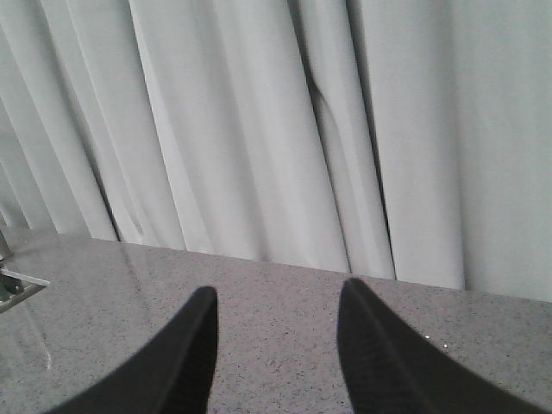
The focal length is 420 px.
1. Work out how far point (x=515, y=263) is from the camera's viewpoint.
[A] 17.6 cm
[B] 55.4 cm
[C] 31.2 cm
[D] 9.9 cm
[B] 55.4 cm
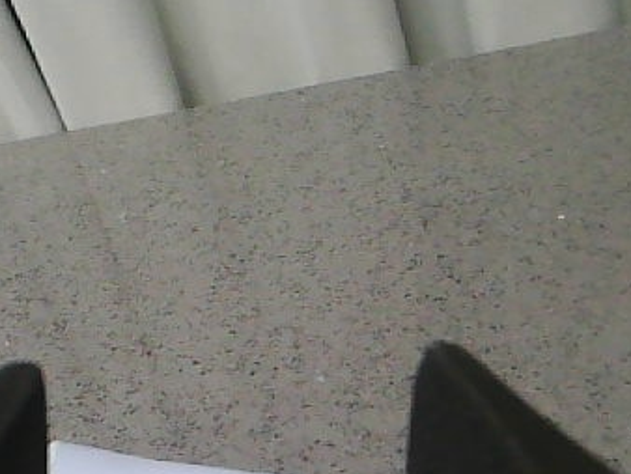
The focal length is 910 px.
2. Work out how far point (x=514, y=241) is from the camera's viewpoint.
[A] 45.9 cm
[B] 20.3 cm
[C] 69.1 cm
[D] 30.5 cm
[A] 45.9 cm
